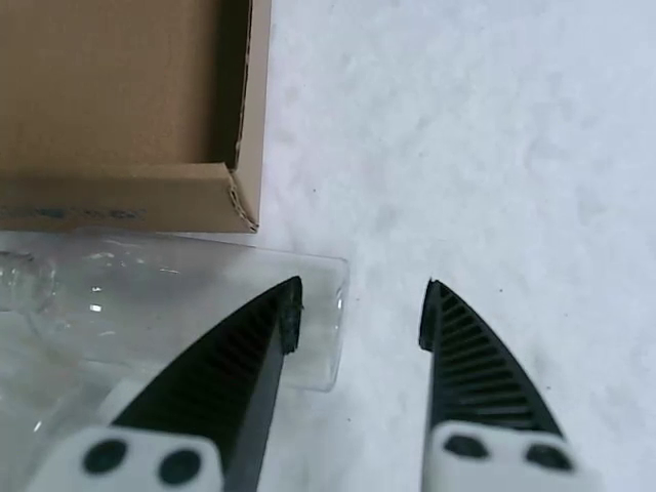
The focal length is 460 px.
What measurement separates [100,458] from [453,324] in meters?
0.081

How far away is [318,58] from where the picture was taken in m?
0.199

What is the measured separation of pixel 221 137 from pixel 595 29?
172 millimetres

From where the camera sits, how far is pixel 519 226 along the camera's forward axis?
0.587 feet

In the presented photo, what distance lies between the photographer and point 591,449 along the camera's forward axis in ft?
0.512

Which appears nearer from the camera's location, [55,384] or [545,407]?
[545,407]

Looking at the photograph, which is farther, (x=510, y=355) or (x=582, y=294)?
(x=582, y=294)

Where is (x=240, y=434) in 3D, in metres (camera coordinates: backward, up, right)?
(-0.084, -0.034, -0.018)

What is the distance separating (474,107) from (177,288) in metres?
0.139

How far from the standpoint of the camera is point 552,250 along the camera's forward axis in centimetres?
17.6

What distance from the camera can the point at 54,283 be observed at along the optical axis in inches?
6.58

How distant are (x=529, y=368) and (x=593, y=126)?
0.343 feet

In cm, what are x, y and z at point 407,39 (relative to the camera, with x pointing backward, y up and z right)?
(-20.3, 9.1, 3.0)

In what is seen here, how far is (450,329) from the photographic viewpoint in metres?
0.115

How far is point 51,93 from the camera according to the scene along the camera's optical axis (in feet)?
0.625

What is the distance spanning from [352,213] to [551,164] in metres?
0.084

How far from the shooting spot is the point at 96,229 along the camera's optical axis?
169 mm

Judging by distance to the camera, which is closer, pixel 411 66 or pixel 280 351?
pixel 280 351

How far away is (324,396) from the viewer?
159 millimetres

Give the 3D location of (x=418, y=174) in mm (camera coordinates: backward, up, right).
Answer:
(-184, 29, 32)

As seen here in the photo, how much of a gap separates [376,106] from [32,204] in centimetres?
13.0
